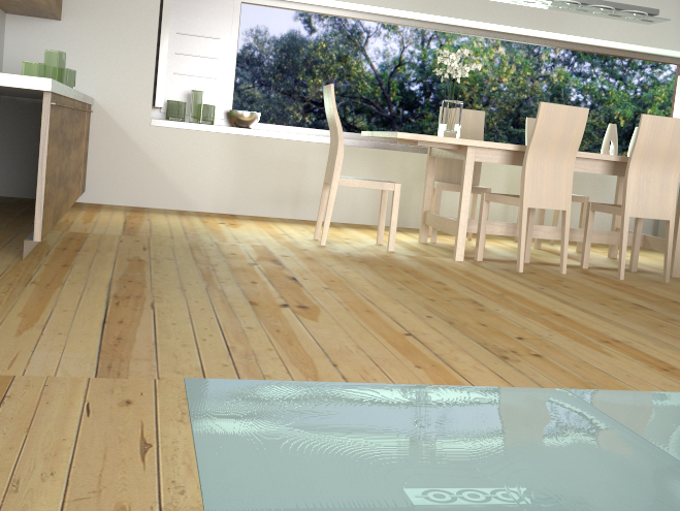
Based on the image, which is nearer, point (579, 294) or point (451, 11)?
point (579, 294)

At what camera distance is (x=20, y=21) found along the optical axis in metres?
6.88

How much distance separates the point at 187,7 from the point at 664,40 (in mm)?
4165

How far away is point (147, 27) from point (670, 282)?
4.28m

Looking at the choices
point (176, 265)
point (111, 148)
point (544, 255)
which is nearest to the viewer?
point (176, 265)

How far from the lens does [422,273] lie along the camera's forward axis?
16.3 ft

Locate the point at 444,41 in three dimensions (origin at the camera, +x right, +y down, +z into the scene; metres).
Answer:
(0.92, -1.89, 7.99)

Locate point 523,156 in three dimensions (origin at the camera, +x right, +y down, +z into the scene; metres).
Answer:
(1.15, -0.62, 5.65)

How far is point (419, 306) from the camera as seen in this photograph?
3.91m

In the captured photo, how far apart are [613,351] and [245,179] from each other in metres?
4.53

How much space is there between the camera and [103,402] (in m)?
2.20

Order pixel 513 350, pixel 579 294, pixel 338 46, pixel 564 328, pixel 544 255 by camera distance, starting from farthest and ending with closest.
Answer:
pixel 338 46 → pixel 544 255 → pixel 579 294 → pixel 564 328 → pixel 513 350

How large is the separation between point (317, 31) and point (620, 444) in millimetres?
6100

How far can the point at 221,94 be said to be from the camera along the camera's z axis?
7608 mm

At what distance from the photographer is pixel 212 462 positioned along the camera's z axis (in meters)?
1.86

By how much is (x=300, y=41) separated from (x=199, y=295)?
4517mm

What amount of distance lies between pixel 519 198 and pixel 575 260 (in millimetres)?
1181

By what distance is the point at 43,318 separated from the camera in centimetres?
302

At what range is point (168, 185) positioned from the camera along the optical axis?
7.26m

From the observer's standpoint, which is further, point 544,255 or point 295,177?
point 295,177

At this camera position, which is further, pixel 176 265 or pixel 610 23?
pixel 610 23

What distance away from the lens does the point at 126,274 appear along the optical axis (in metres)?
4.03

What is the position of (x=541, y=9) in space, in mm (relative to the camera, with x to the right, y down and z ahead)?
(1722, -2105, 7681)
